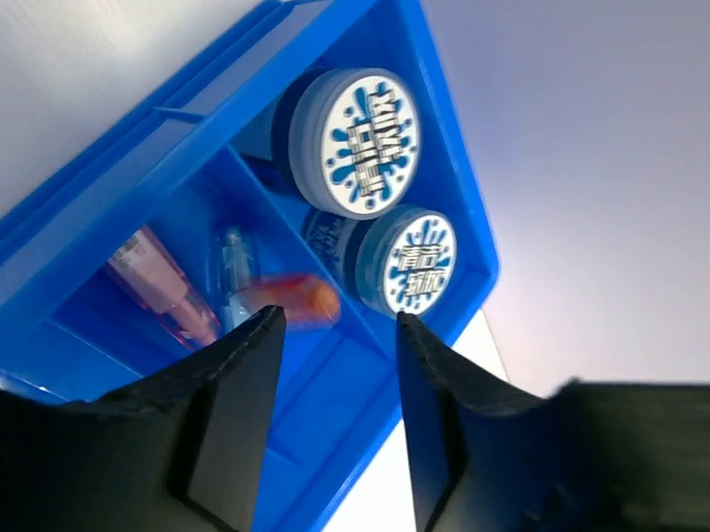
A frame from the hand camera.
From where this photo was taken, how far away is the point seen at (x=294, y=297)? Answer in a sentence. The range from the camera to the point seen at (x=294, y=297) is 7.7 in.
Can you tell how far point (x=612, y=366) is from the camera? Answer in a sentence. The range from the camera to point (x=612, y=366) is 15.4 in.
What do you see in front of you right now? My two dark gripper fingers are over a blue divided bin holding two round containers with splash-patterned lids on one side and a few small pink, clear and orange-red items on the other.
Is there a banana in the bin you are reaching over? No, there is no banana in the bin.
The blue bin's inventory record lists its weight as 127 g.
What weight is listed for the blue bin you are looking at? 127 g
